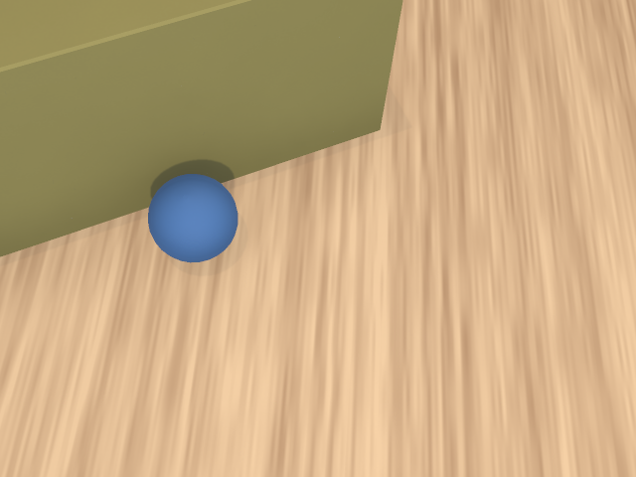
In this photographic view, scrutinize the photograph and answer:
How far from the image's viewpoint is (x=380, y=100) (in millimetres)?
258

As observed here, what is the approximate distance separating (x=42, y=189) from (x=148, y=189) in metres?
0.041

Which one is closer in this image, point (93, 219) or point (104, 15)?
point (104, 15)

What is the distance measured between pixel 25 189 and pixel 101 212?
3.6 cm

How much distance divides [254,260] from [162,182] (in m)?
0.049

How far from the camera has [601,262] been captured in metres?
0.254

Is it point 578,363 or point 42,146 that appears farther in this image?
point 578,363

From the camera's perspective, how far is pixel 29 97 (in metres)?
0.184

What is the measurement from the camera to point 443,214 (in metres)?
0.263

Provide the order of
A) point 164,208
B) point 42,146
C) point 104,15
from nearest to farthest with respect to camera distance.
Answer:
point 104,15
point 42,146
point 164,208

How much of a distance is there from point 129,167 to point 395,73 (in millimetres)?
135

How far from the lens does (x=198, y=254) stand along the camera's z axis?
232 millimetres

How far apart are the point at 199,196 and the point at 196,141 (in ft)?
0.075

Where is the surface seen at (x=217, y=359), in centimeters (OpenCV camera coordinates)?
(-3.9, 4.7, 23.6)

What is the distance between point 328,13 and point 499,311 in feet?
0.432

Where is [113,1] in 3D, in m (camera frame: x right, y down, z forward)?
(-0.061, -0.070, 0.182)

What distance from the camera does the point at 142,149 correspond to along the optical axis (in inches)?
8.90

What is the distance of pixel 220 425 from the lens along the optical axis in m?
0.226

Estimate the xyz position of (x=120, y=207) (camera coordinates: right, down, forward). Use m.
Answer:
(-0.082, -0.013, 0.254)

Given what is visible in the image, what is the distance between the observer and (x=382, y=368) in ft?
0.771

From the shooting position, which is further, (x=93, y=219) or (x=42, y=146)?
(x=93, y=219)

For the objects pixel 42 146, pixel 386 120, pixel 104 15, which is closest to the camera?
pixel 104 15

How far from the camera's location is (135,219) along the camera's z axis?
26.0 centimetres
